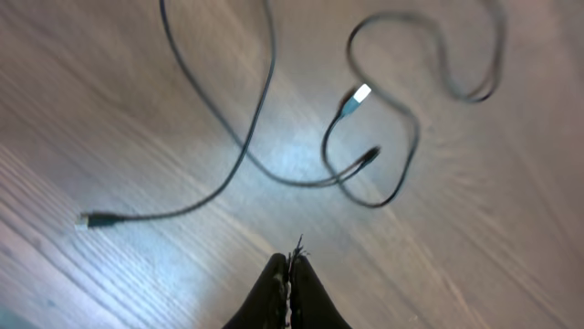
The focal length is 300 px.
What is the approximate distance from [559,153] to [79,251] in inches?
28.10

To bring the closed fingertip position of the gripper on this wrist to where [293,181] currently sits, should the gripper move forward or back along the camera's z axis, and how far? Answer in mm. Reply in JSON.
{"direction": "forward", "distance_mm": 294}

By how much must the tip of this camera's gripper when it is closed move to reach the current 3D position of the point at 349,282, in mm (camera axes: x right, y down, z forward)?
(84, 140, 341)

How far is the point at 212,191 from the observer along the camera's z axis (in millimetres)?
369

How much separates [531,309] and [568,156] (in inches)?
11.00

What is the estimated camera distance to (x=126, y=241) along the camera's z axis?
359 mm

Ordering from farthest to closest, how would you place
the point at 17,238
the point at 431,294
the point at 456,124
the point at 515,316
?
the point at 515,316 > the point at 431,294 > the point at 456,124 > the point at 17,238

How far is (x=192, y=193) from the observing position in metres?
0.365

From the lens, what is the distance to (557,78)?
1.478 ft

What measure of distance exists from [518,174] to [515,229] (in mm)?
96

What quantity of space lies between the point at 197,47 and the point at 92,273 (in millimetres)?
299

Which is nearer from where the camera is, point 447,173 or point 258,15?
point 258,15

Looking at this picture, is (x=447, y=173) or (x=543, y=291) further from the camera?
(x=543, y=291)

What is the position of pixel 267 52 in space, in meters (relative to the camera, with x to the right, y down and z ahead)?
(-0.030, -0.135, 0.354)

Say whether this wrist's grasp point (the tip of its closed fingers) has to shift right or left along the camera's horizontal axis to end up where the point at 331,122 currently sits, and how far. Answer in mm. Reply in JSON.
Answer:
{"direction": "right", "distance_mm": 52}

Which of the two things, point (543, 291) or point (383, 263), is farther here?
point (543, 291)

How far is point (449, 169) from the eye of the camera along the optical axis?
1.436ft

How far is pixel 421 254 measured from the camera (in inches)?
17.90

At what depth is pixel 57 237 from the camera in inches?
13.47

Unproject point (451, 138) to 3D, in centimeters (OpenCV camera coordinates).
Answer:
(23.1, -3.9, 42.9)

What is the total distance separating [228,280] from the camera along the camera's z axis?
39.6 cm

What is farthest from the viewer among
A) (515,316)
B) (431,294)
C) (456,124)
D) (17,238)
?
(515,316)

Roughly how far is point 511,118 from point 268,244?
0.409 meters

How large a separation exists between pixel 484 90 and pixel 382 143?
17.4 centimetres

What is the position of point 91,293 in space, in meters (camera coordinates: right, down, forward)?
(-0.248, 0.158, 0.362)

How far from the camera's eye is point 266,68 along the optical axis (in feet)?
1.171

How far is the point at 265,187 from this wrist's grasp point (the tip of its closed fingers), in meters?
0.290
